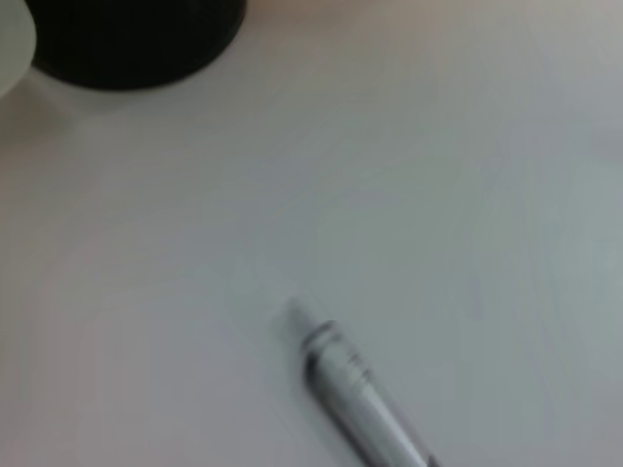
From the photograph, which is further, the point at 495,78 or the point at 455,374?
the point at 495,78

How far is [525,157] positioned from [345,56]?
0.220 feet

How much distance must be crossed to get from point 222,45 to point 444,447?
138 millimetres

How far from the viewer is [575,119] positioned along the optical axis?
0.25 m

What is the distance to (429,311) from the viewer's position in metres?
0.22

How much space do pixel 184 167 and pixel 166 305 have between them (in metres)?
0.04

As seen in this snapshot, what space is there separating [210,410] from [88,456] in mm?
31

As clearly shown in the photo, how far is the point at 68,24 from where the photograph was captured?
8.55 inches

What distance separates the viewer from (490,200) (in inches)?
9.33

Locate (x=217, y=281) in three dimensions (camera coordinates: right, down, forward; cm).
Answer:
(-2.6, 1.4, 22.1)

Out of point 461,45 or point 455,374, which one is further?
point 461,45

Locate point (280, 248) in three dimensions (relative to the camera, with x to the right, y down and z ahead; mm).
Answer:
(-9, 4, 226)

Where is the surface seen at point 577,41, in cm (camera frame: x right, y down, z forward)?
(9.1, -6.6, 26.4)

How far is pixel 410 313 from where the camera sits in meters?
0.22

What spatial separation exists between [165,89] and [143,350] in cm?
8.3

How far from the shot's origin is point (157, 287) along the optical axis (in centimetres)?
21.9

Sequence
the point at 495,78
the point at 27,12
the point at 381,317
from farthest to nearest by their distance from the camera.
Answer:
1. the point at 495,78
2. the point at 381,317
3. the point at 27,12

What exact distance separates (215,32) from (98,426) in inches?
4.65

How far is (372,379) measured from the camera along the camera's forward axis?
0.21 meters

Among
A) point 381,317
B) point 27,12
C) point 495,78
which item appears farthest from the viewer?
point 495,78

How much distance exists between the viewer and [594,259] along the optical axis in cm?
23.2

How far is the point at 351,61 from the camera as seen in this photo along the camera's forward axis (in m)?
0.26
